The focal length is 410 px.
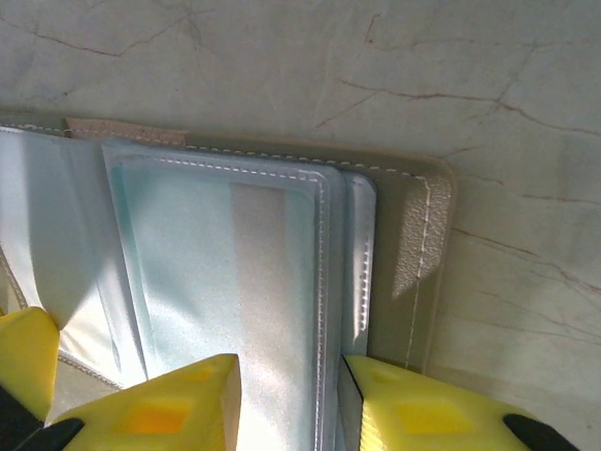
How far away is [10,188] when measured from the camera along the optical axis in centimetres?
12.6

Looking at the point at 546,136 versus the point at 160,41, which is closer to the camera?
the point at 546,136

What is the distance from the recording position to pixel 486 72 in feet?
0.22

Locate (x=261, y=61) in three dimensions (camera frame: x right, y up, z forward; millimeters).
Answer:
(-8, 34, 82)

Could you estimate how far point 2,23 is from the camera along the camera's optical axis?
10.9 cm

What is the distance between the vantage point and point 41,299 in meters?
0.15

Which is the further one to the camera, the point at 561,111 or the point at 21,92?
the point at 21,92

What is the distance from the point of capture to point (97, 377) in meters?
0.15

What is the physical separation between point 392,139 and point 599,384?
6.1 centimetres

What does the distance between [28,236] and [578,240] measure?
153 millimetres

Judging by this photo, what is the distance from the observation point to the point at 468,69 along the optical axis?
6.7 cm

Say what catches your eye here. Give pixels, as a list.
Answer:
- clear pocket leaves (269,273)

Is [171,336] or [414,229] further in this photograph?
[171,336]

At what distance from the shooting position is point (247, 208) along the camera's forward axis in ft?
0.28

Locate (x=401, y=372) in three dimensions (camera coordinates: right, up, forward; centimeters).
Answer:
(2.0, -2.9, 8.0)

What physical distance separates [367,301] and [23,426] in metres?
0.12

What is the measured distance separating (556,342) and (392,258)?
0.03m

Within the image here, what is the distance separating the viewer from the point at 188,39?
87mm
